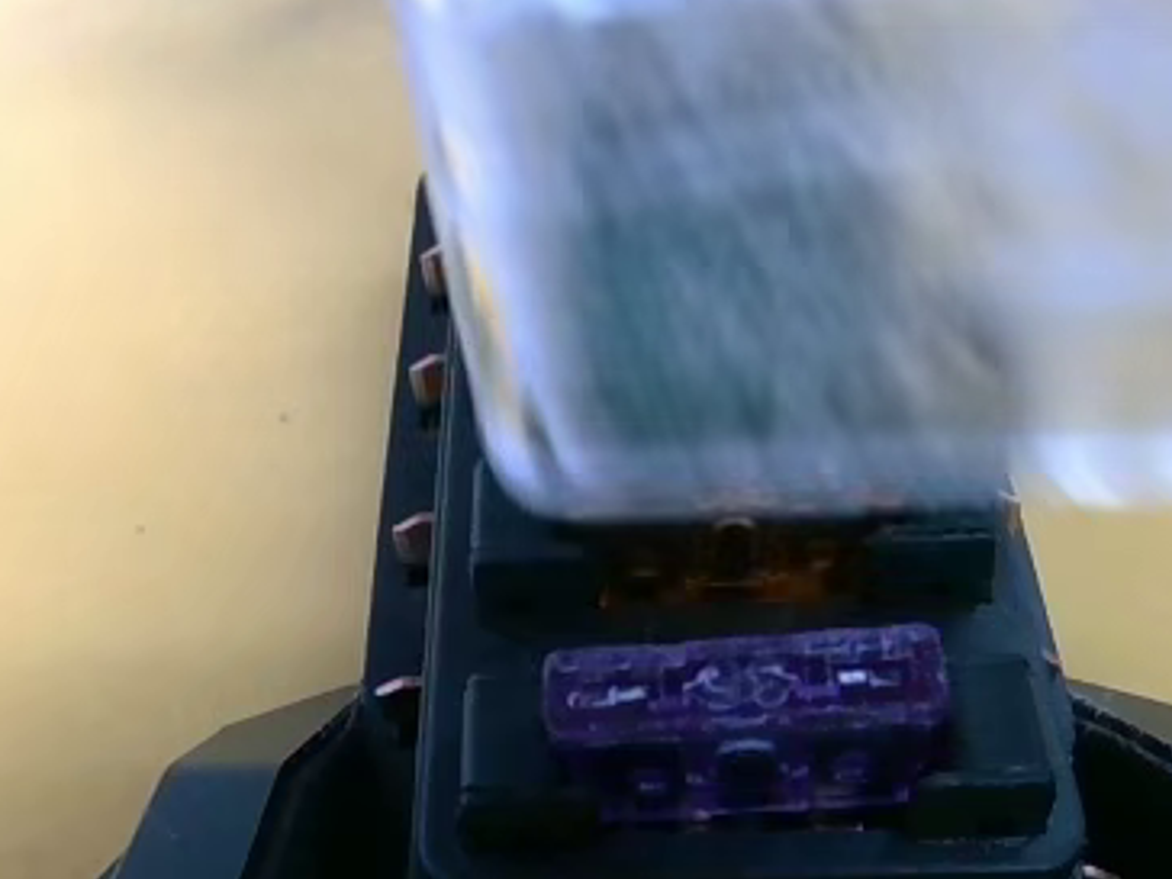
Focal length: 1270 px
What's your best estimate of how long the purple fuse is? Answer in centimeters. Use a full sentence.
Along its longest axis, the purple fuse measures 2.1cm.
